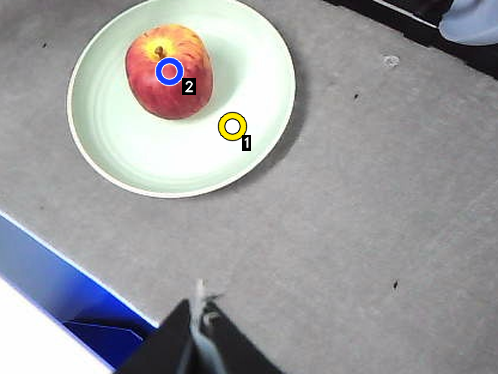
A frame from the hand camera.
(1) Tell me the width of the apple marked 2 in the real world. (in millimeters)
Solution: 68
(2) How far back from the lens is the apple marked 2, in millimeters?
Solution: 420
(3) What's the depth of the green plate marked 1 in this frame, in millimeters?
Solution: 467
